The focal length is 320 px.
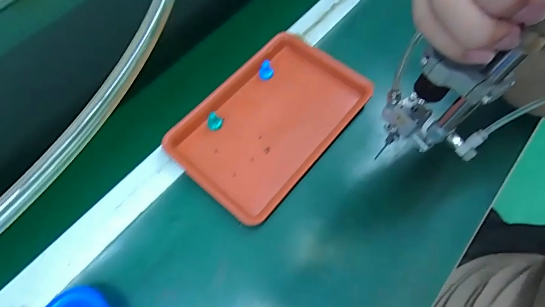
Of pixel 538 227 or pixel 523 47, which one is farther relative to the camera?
pixel 538 227

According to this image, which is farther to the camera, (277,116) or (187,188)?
(277,116)

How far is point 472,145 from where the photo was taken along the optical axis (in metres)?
0.233

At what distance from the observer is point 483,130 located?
0.757 feet

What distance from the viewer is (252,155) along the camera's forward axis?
0.387 meters

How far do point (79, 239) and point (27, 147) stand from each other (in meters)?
0.329

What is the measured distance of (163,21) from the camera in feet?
0.552

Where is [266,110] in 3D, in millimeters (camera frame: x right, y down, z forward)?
(-8, -57, 416)

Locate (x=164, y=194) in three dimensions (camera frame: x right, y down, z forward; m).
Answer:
(-0.123, 0.047, 0.361)

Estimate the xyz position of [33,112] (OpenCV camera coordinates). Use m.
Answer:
(-0.419, -0.071, 0.555)

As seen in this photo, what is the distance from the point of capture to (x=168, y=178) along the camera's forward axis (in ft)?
1.240

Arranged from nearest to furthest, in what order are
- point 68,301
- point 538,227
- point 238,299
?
point 68,301 → point 238,299 → point 538,227

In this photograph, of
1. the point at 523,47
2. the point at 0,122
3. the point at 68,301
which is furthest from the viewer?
the point at 0,122

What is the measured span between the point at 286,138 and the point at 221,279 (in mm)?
184

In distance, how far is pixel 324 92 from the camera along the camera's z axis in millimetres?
427

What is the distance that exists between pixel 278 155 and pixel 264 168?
0.024m

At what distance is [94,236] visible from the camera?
359 mm

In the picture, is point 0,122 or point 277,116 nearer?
point 277,116

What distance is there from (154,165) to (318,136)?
0.204m

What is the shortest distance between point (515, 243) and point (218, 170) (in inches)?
16.94

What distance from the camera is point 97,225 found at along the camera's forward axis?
365 mm

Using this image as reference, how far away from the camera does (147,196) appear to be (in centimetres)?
37.5

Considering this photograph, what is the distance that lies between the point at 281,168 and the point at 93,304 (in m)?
0.235
